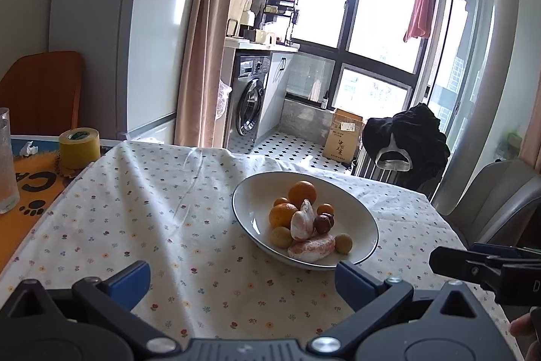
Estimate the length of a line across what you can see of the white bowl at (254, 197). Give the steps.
Actual span ~ 20.1 cm
Opposite edges: (232, 197), (376, 245)
Apparent span = sqrt((376 - 232)**2 + (245 - 197)**2) = 152 px
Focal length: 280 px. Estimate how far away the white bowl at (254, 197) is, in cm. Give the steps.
Distance = focal length * actual span / apparent span = 280 * 20.1 / 152 = 37.0 cm
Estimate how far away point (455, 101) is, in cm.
122.5
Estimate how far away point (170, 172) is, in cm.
47.1
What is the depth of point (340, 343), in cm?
6.0
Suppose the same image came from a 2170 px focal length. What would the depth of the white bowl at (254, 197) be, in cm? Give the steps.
Distance = focal length * actual span / apparent span = 2170 * 20.1 / 152 = 287.0 cm
